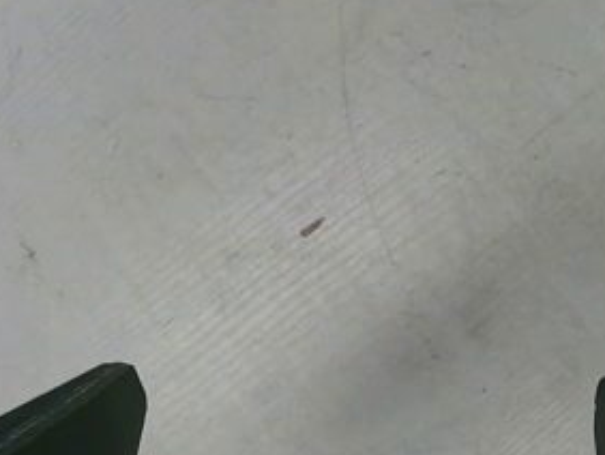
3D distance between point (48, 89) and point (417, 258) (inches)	6.9
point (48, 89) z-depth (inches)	15.0
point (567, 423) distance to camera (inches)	13.9
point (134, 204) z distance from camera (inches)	14.8
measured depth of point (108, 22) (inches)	15.0
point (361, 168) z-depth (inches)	14.5
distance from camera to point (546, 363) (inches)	14.0
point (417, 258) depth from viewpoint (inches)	14.3
